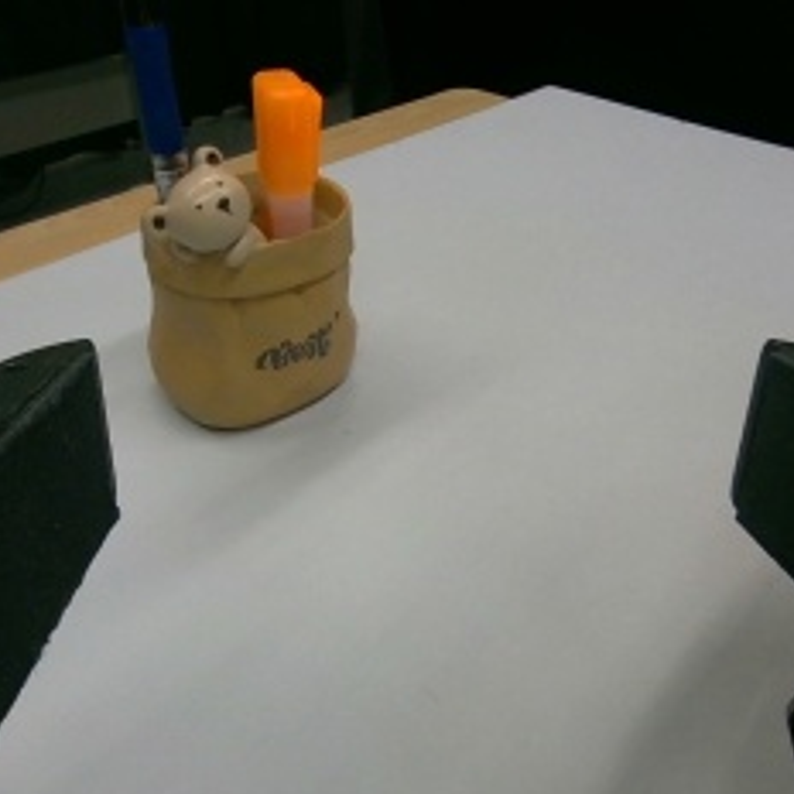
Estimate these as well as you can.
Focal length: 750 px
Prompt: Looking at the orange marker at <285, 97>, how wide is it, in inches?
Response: About 0.8 inches.

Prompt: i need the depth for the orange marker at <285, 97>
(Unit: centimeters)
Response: About 23.6 centimeters.

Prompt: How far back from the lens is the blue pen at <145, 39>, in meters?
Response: About 0.217 meters.

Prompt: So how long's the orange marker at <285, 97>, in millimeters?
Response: About 54 millimeters.

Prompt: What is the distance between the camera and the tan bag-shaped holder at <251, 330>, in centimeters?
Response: About 26.8 centimeters.

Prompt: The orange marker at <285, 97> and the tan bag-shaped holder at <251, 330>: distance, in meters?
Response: About 0.079 meters.

